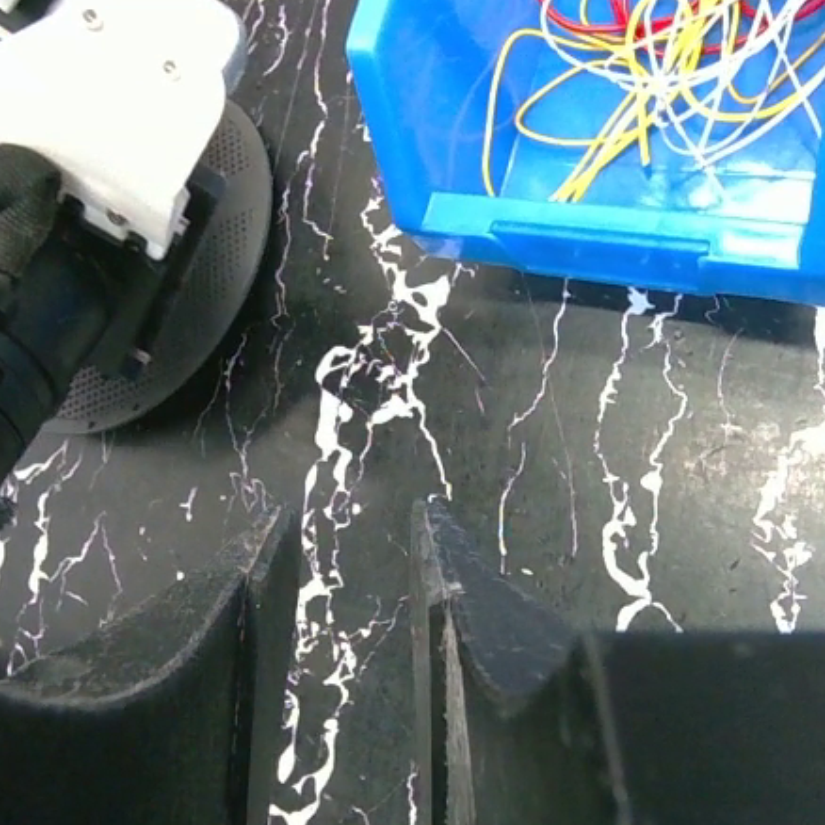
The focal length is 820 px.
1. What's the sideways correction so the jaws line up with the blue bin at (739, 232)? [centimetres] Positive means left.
-11.4
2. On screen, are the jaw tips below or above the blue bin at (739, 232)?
below
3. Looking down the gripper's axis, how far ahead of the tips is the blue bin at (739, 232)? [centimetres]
11.9
